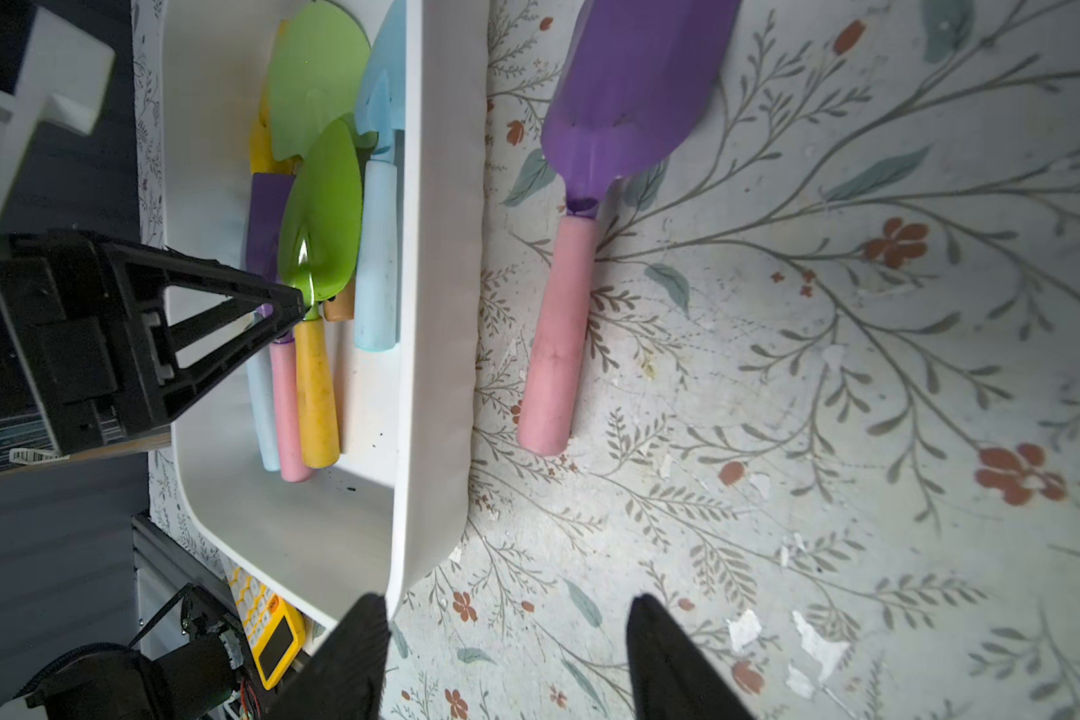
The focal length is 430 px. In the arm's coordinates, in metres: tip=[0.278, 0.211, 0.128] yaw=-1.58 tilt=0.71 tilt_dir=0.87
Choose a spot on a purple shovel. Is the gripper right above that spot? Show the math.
Purple shovel: at (635, 94)
Going straight down, the gripper lands at: (661, 486)
Offset right in the image ≈ -0.004 m
Offset up in the image ≈ 0.147 m
Image right, in the arm's axes = (cos(yaw), sin(yaw)) = (cos(-1.58), sin(-1.58)) = (-0.009, -1.000)
Image up, in the arm's axes = (-sin(yaw), cos(yaw)) = (1.000, -0.009)
Move = offset right × image right + offset up × image up = -0.004 × (-0.009, -1.000) + 0.147 × (1.000, -0.009) = (0.147, 0.003) m
Target = tip + move = (0.278, 0.211) + (0.147, 0.003) = (0.425, 0.214) m
Distance to move = √(0.147² + 0.003²) = 0.147 m
Lined up (within 0.02 m)? 0.147 ≥ 0.02, so no
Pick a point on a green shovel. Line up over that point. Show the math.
Green shovel: at (319, 214)
Going straight down, the gripper lands at: (661, 486)
Offset right in the image ≈ -0.183 m
Offset up in the image ≈ 0.129 m
Image right, in the arm's axes = (cos(yaw), sin(yaw)) = (cos(-1.58), sin(-1.58)) = (-0.009, -1.000)
Image up, in the arm's axes = (-sin(yaw), cos(yaw)) = (1.000, -0.009)
Move = offset right × image right + offset up × image up = -0.183 × (-0.009, -1.000) + 0.129 × (1.000, -0.009) = (0.131, 0.182) m
Target = tip + move = (0.278, 0.211) + (0.131, 0.182) = (0.409, 0.393) m
Distance to move = √(0.131² + 0.182²) = 0.224 m
Already lined up (within 0.02 m)? 0.224 ≥ 0.02, so no
